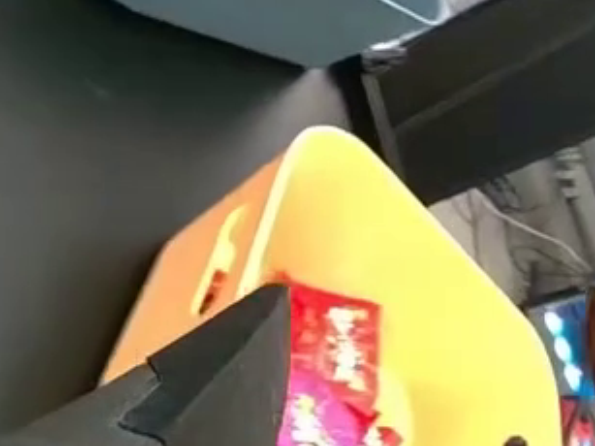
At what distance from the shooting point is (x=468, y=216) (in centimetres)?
268.0

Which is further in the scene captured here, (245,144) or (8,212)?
(245,144)

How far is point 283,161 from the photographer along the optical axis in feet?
0.940

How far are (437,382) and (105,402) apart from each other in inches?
16.86

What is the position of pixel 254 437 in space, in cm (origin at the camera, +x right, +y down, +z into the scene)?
(-0.6, 2.9, 8.9)

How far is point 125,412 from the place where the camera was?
66 mm

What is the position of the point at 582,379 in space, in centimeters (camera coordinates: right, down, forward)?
(121.9, 67.0, 258.1)

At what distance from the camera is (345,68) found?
1.971 feet

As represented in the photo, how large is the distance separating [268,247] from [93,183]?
0.108m

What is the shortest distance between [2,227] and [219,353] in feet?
0.873

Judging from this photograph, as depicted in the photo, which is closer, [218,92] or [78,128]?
[78,128]

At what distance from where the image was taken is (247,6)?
16.46 inches

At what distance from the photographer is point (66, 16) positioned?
38.0 centimetres

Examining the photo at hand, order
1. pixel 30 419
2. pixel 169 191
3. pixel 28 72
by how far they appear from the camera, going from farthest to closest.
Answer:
pixel 169 191
pixel 28 72
pixel 30 419

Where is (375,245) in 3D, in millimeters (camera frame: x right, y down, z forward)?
(49, 14, 394)

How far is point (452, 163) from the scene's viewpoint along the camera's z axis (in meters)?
1.675

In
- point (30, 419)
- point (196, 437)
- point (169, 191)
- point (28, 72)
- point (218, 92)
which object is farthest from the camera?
point (218, 92)

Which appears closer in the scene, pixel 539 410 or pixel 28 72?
pixel 28 72

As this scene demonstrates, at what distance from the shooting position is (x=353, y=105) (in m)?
0.592

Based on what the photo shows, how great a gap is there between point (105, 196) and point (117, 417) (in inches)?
12.17

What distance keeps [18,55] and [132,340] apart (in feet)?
0.540

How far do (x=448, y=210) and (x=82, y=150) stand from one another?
233.2 cm

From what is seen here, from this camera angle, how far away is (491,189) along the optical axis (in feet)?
9.806
